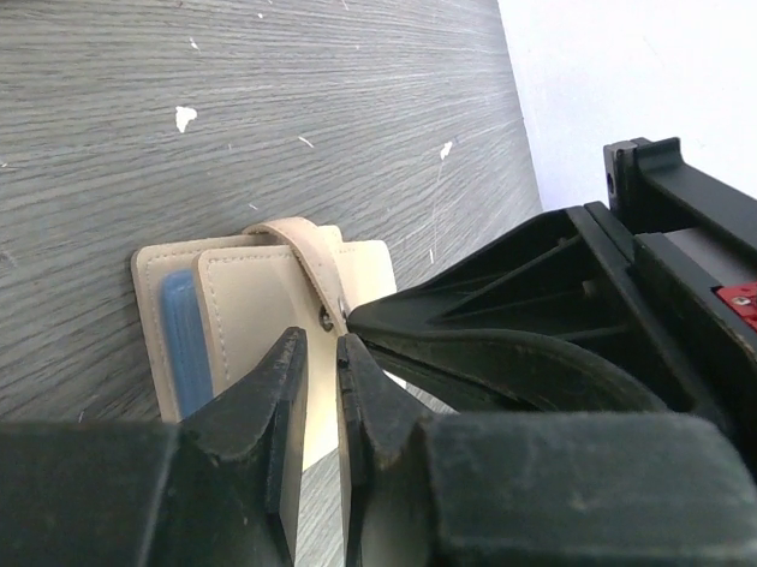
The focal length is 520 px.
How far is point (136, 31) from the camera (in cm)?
15.0
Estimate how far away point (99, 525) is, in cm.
3.0
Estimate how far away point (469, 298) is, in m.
0.150
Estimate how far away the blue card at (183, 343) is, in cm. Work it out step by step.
Physical size ≈ 1.1 cm
Edges: (165, 347), (203, 339)
Apparent size = √((203 - 165)² + (347 - 339)²) = 39 px
Distance from the camera = focal length × physical size / apparent size = 520 × 1.1 / 39 = 14.7 cm
